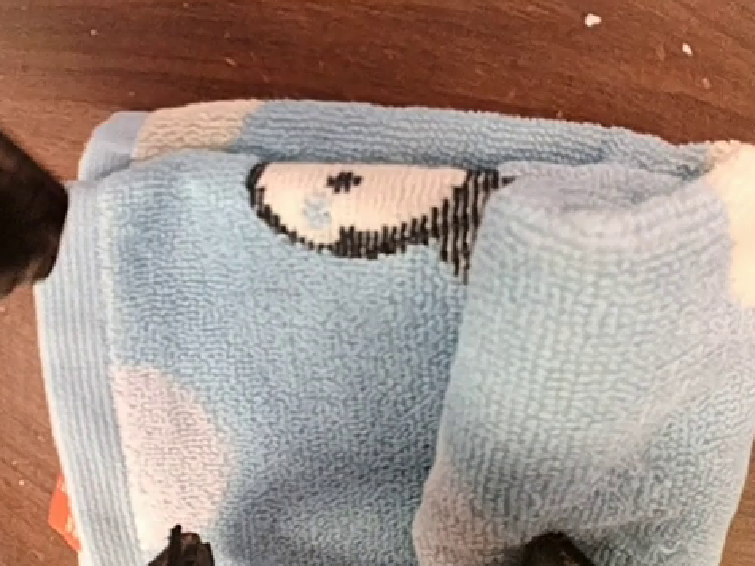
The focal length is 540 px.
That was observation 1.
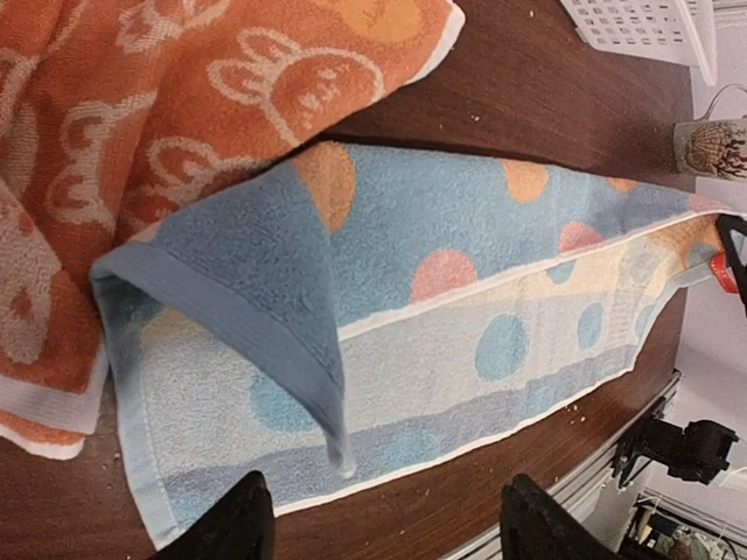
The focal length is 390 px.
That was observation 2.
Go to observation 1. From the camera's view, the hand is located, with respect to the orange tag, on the right.
